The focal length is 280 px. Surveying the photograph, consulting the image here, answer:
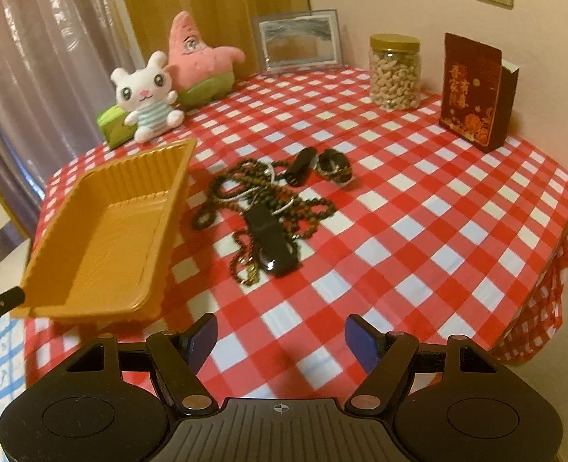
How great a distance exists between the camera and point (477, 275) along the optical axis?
22.8 cm

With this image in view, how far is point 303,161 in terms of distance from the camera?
0.367 m

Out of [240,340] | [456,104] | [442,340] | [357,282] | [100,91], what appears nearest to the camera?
[442,340]

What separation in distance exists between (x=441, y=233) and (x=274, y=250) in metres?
0.175

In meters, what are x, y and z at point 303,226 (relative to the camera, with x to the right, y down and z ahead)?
(0.021, -0.004, 0.308)

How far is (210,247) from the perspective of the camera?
1.022ft

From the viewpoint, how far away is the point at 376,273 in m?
0.252

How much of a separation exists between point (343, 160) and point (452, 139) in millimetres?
227

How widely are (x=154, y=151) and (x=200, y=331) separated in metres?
0.343

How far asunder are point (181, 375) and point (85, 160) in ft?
2.323

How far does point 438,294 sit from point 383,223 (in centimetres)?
9.9

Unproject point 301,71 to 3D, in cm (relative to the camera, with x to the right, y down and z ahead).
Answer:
(4.7, -42.3, 67.7)

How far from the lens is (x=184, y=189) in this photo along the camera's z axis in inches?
13.28

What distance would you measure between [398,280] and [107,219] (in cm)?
40.5

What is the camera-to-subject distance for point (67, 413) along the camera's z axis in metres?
0.039

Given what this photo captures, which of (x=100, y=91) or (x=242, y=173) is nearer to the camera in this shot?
(x=242, y=173)

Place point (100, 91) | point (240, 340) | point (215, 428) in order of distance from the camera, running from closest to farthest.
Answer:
point (215, 428), point (240, 340), point (100, 91)

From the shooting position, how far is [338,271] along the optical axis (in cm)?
26.3

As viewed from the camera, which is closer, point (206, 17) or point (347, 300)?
point (347, 300)

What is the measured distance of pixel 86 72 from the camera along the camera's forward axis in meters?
1.022

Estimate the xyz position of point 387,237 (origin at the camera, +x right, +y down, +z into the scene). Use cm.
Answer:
(10.5, 0.6, 28.0)

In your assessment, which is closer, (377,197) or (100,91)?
(377,197)

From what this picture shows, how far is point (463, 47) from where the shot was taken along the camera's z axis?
0.289 metres
